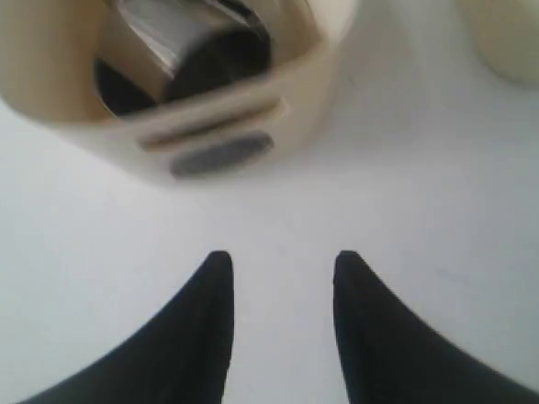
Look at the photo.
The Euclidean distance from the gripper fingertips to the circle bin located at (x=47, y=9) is 25.9 cm.
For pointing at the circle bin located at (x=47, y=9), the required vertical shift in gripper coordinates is up.
